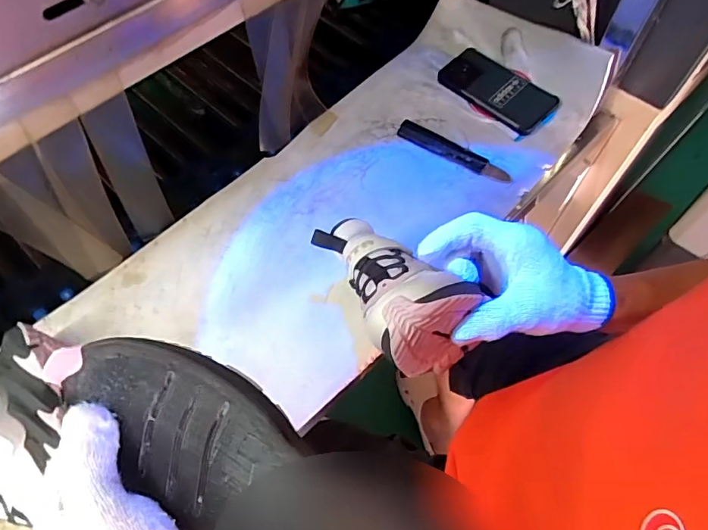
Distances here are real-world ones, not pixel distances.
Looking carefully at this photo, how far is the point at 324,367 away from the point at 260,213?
0.22 meters

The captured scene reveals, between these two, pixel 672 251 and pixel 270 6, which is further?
pixel 672 251

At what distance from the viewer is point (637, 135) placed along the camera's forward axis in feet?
2.38

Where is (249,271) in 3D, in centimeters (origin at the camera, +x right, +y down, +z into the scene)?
(-12.6, 0.9, 58.5)

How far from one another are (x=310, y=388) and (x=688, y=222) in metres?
0.74

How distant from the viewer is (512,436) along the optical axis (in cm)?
45.7

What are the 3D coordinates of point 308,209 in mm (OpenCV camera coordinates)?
(-59, -71, 630)

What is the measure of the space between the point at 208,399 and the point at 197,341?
27.3 cm

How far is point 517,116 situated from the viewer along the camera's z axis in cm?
69.6

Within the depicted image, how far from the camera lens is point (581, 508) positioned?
307mm

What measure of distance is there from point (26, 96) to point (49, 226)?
0.14 meters

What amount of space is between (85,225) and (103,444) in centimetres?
34.2

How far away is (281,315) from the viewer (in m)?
0.56

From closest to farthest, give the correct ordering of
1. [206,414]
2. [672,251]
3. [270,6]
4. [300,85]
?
[206,414], [270,6], [300,85], [672,251]

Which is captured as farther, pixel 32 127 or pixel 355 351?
pixel 355 351

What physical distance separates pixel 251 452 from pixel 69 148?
1.244 ft

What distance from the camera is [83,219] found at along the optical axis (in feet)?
1.74

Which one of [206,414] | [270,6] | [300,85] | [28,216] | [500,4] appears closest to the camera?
[206,414]

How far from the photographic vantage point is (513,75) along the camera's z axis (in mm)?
724

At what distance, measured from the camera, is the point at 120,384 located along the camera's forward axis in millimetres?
280

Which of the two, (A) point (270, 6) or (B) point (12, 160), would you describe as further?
(A) point (270, 6)

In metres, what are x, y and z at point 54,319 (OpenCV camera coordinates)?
(-0.343, 0.064, 0.549)

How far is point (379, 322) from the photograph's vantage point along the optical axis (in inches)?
13.90
